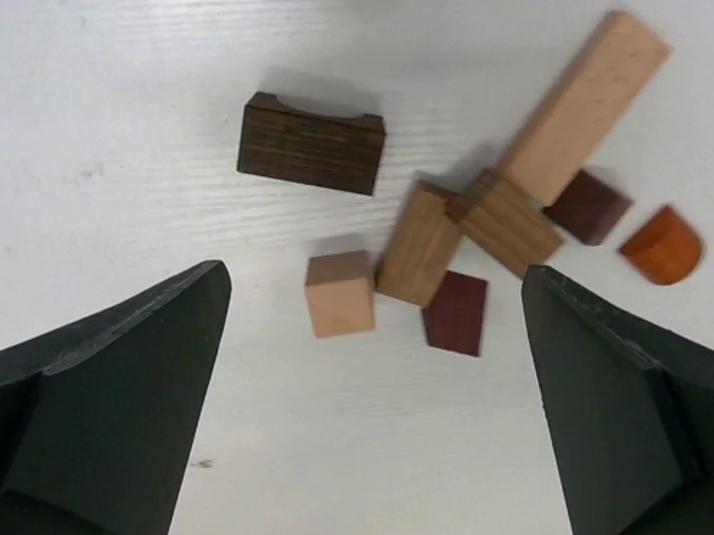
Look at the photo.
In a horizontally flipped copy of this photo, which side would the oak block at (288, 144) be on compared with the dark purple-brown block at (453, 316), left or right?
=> right
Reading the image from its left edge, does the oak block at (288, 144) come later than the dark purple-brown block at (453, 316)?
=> no
